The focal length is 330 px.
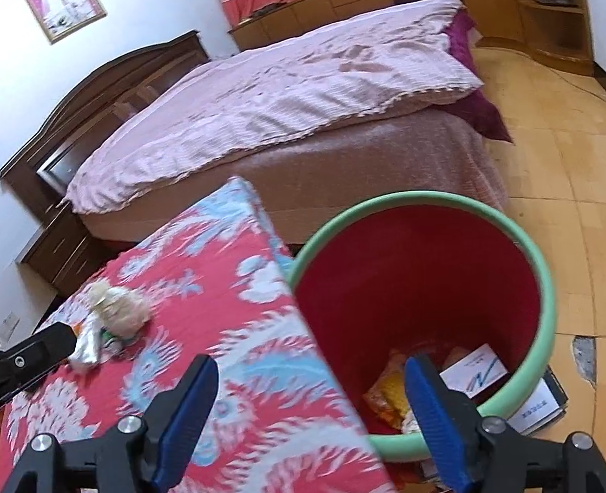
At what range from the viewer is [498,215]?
10.01 inches

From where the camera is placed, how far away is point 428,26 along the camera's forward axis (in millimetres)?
931

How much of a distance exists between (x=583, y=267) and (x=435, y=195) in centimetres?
73.0

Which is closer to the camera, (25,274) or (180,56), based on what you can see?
(25,274)

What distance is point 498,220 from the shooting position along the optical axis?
10.03 inches

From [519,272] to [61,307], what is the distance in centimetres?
67.3

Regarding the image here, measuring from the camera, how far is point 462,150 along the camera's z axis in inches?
23.55

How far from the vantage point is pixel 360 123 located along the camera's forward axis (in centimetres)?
66.4

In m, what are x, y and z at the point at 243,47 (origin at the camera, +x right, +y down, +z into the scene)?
(-0.635, -2.116, 3.038)

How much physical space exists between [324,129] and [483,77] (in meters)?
1.653

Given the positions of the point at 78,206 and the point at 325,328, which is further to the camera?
the point at 78,206

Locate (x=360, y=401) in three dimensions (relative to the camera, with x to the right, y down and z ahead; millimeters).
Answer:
(77, 206, 407)

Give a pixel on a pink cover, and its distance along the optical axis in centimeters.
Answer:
(286,97), 80.9 centimeters

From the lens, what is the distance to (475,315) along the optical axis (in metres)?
0.362

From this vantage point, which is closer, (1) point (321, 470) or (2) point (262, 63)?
(1) point (321, 470)

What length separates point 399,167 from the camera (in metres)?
0.659

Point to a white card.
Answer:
(476, 368)

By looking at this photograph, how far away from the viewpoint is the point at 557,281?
0.676m

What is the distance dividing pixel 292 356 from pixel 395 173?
1.785 feet
